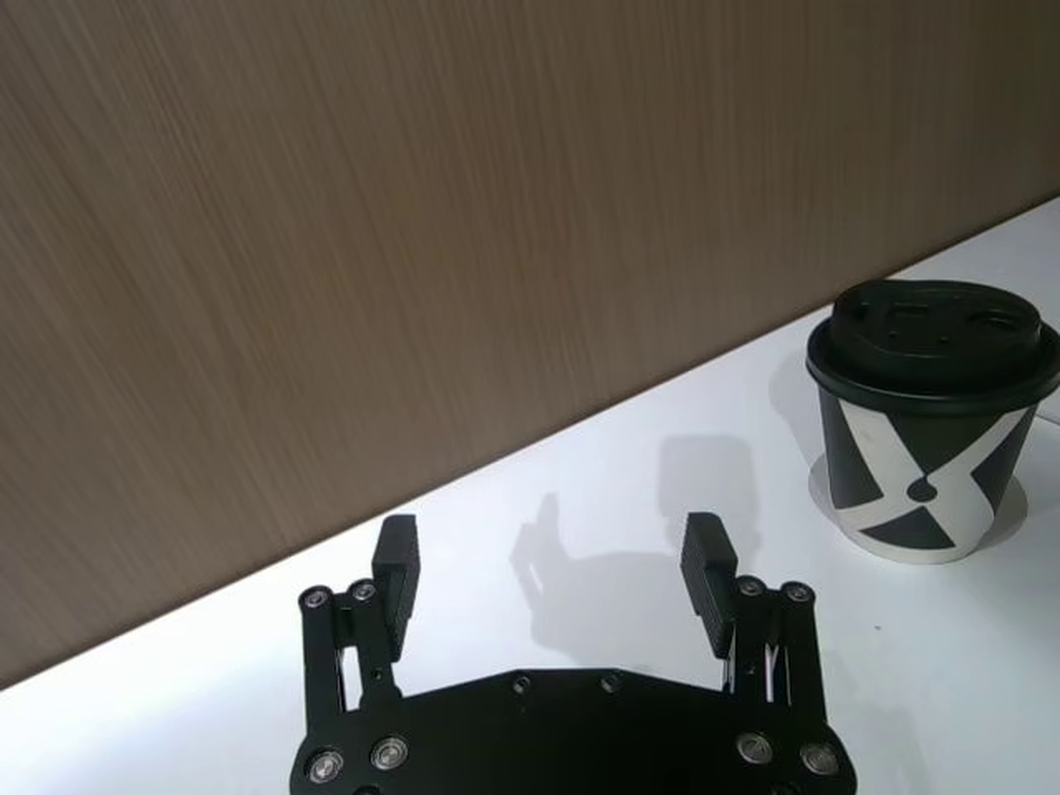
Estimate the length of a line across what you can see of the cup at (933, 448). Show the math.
Physical span ~ 12.1 cm
Edge pixels: (933, 282), (933, 562)
Span in pixels = 562 - 282 = 280 px
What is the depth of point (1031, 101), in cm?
55.0
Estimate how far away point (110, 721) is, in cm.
31.5
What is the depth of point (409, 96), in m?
0.320
